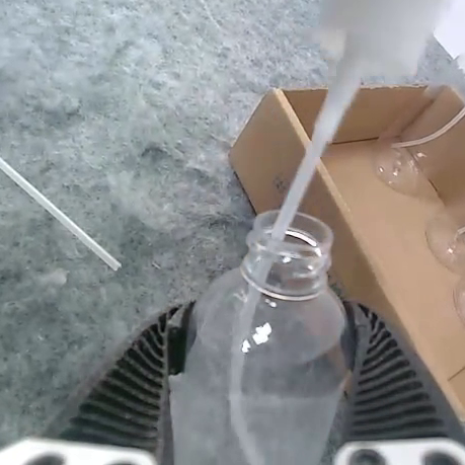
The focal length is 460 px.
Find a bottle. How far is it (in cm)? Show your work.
Position in the image: (295, 369)
Endpoints: (188, 338), (341, 338)
Size in pixels = 341 - 188 = 153 px
Real size ≈ 3.9 cm
Depth = focal length × real size / size in pixels = 460 × 3.9 / 153 = 11.7 cm
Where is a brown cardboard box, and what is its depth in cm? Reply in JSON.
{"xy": [409, 273], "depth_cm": 27.2}
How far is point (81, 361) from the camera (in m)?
0.168
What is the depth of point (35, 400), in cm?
15.6
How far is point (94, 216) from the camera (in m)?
0.198
